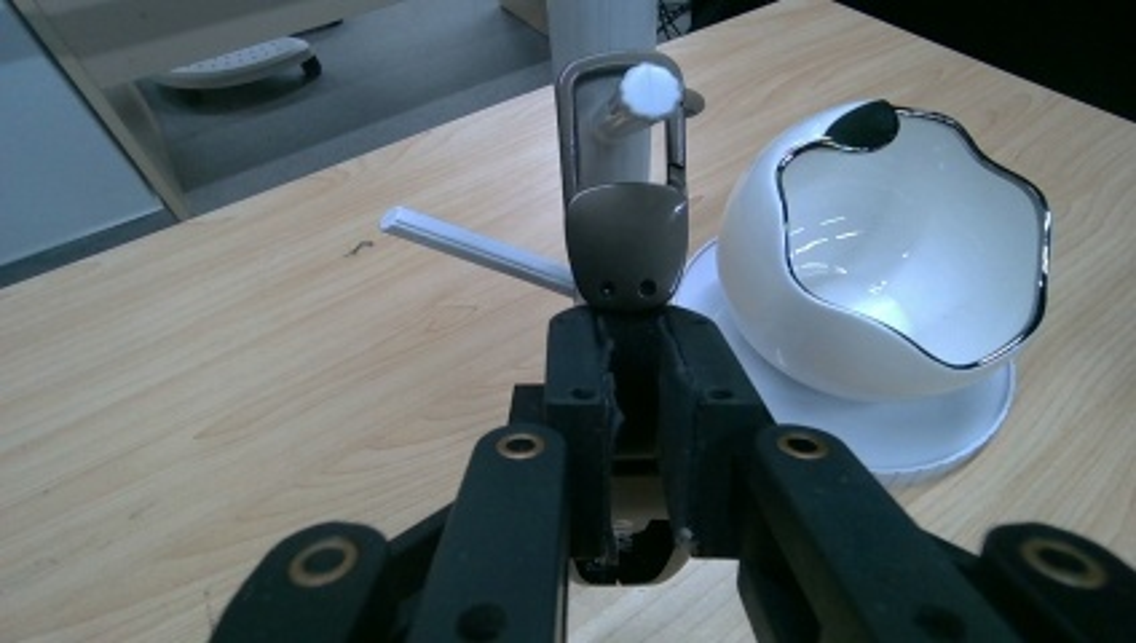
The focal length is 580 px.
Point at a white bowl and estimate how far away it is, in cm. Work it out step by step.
Position in the image: (885, 237)
Edges: (789, 374), (974, 148)
Apparent size = sqrt((974 - 789)^2 + (374 - 148)^2) = 292 px
Actual size: about 13.6 cm
Depth = focal length * actual size / apparent size = 580 * 13.6 / 292 = 27.0 cm
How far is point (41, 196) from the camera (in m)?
1.116
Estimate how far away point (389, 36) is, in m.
1.872
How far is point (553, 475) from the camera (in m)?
0.067
